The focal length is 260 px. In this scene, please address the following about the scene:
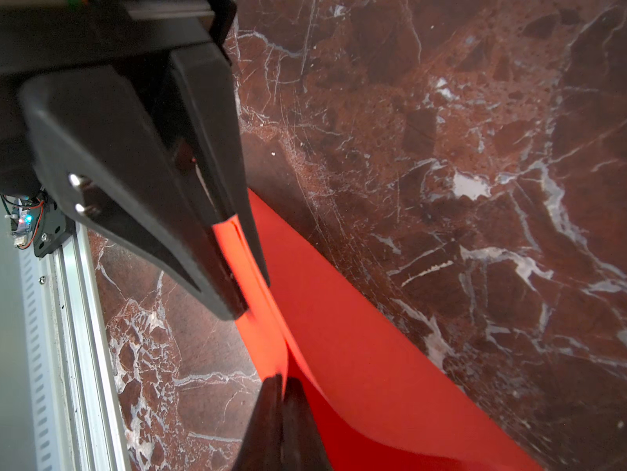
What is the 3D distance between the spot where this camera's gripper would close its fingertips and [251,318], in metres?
0.026

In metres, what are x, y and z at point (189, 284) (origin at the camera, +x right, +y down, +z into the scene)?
(-0.047, 0.017, 0.094)

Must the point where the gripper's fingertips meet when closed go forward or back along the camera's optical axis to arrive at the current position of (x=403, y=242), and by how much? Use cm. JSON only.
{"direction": "forward", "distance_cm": 8.8}

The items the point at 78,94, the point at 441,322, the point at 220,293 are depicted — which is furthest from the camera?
the point at 441,322

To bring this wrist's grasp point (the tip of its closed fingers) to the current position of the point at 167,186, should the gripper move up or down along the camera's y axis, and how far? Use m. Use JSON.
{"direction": "up", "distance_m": 0.064}

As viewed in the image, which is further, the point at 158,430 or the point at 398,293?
the point at 158,430

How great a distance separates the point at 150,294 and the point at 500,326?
272mm

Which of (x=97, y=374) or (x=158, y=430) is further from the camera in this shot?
(x=97, y=374)

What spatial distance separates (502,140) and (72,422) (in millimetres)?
432

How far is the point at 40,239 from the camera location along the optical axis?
0.294 m

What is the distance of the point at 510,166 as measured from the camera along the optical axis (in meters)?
0.173

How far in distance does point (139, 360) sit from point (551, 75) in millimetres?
364

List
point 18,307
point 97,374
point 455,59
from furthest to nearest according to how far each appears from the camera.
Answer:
point 18,307 → point 97,374 → point 455,59

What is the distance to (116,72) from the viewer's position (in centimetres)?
6.4

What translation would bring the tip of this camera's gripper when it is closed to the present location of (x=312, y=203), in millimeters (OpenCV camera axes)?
(10, -74, 111)

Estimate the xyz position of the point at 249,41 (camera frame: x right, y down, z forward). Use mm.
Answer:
(-65, -178, 254)

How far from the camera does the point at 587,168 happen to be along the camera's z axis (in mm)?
163

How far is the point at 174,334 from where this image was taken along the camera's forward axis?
0.729 feet

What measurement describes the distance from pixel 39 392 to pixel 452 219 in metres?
0.440

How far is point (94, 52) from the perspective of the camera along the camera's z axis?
2.29 inches

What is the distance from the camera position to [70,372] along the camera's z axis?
0.253 meters

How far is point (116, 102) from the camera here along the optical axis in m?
0.060

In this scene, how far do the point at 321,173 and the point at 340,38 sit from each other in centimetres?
10.8

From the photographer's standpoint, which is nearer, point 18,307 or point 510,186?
point 510,186

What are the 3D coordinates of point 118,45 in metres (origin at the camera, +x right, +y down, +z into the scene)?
(-0.051, -0.046, 0.063)

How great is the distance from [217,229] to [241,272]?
16 mm

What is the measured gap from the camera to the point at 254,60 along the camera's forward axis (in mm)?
248
